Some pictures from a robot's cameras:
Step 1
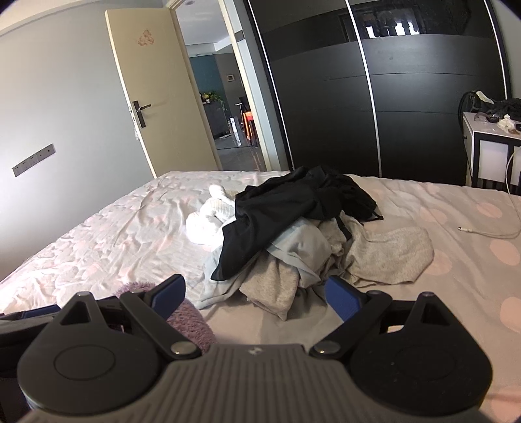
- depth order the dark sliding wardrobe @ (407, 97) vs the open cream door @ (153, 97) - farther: the open cream door
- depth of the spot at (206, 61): 4.34 m
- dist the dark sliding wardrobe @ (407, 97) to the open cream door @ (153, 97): 1.94 m
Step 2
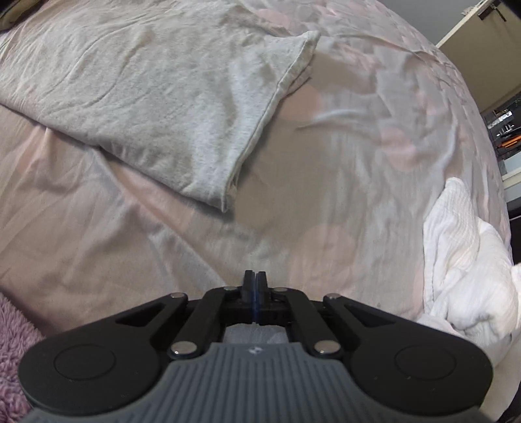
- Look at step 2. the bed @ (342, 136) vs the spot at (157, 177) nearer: the spot at (157, 177)
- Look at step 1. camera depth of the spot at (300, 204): 0.37 m
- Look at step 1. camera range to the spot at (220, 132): 4.66 m
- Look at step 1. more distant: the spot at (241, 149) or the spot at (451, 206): the spot at (241, 149)
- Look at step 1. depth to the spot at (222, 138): 4.52 m
